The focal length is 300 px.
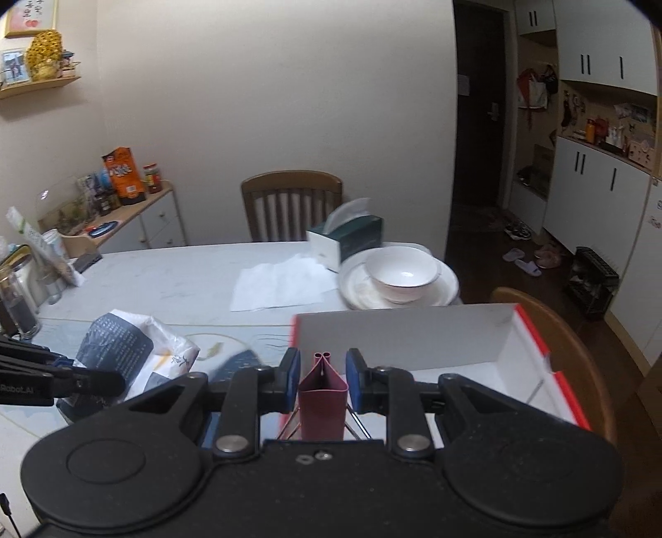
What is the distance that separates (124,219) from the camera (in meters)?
0.97

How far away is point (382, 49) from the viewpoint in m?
0.96

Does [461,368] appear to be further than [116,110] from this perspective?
No

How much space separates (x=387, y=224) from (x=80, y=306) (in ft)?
4.11

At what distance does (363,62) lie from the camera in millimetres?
1002

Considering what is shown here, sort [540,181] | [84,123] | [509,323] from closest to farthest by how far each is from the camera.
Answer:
[509,323] → [84,123] → [540,181]

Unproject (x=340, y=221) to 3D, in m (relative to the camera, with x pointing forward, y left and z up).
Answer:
(0.612, -0.034, 0.123)

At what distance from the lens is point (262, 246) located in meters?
0.74

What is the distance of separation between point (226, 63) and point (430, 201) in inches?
43.10

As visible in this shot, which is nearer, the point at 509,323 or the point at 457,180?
the point at 509,323

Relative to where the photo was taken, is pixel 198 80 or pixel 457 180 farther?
pixel 457 180

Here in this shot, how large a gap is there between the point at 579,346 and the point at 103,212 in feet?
5.22

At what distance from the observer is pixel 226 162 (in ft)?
4.12

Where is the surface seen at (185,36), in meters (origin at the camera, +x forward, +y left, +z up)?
(0.915, 0.602, 1.074)

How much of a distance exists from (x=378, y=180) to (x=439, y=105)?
438 millimetres

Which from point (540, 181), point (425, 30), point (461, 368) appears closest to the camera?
point (461, 368)

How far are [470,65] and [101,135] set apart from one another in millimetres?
2961

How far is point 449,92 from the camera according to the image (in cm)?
103.3

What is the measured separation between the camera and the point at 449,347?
37.5 cm

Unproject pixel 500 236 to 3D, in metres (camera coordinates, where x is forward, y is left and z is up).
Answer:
(2.363, -1.538, 0.407)

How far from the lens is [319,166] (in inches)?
49.79

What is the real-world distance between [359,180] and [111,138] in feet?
4.15

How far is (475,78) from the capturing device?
2167 mm
